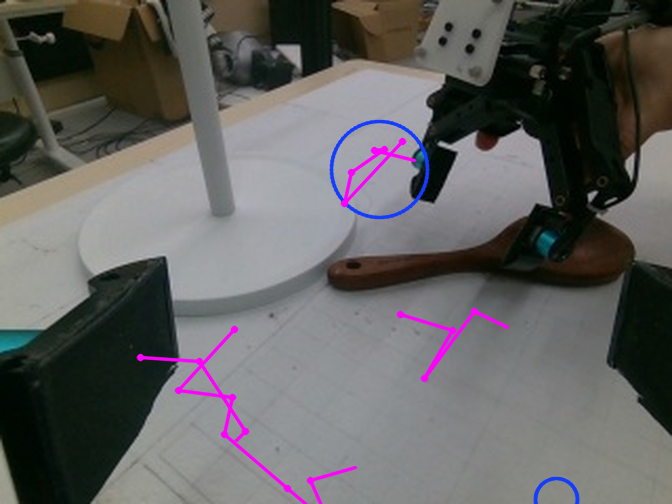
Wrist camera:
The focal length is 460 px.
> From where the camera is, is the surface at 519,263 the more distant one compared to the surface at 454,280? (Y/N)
N
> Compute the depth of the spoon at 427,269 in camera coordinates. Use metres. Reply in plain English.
It's 0.313 metres away.
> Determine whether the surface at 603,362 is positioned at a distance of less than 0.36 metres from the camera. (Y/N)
Y
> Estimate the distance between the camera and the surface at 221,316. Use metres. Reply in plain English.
The camera is 0.291 metres from the surface at 221,316.
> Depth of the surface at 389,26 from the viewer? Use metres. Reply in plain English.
The depth is 2.802 metres.
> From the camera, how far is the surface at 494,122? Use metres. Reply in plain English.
It's roughly 0.286 metres from the lens.
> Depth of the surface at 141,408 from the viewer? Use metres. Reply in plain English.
Estimated at 0.080 metres.
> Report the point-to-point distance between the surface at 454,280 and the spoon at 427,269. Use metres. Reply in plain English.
Just about 0.025 metres.
